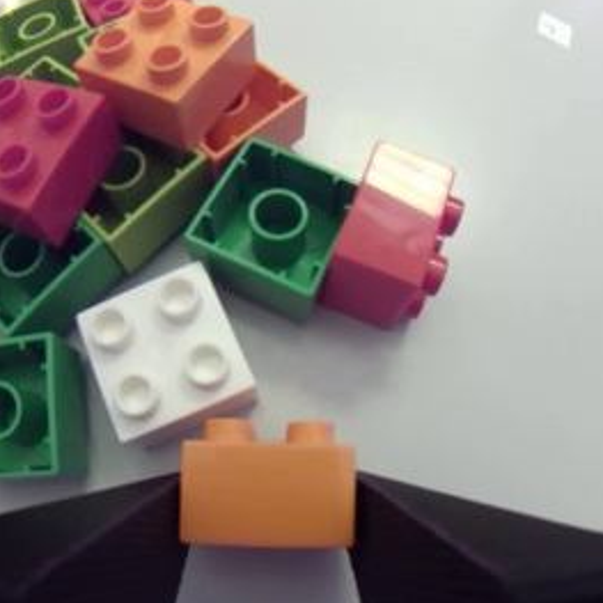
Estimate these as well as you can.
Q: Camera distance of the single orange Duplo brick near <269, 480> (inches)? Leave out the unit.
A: 3.6
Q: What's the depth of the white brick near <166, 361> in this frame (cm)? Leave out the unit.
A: 10.9
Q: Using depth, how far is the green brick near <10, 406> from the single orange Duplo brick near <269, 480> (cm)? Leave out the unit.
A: 6.7
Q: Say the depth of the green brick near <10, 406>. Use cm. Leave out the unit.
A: 11.5
